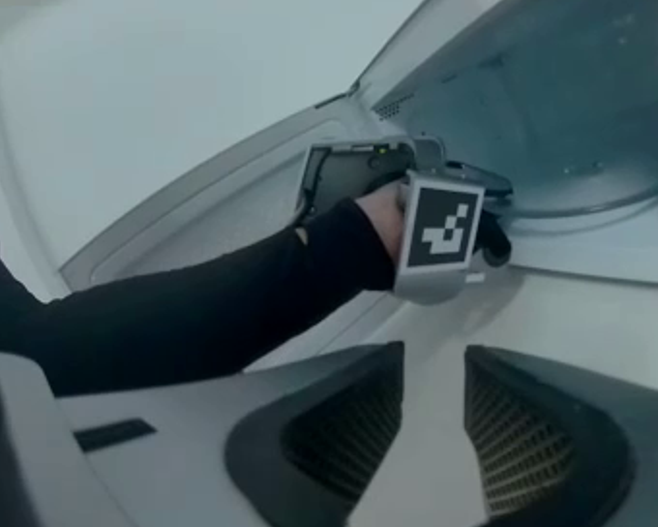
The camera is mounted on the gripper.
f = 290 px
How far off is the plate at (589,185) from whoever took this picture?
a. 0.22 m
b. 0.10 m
a.
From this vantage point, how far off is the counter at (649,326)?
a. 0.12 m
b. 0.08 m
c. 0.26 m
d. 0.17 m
a.
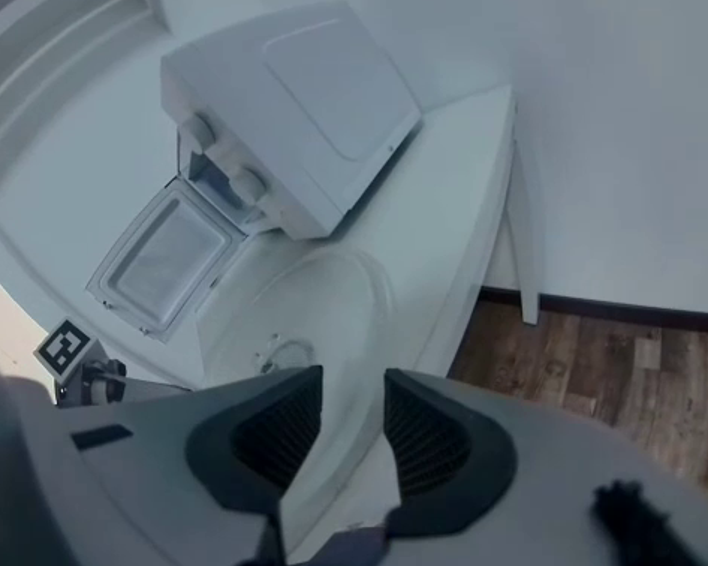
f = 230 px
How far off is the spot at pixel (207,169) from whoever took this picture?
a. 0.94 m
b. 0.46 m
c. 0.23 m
b.
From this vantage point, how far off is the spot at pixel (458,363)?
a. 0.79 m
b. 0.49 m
a.
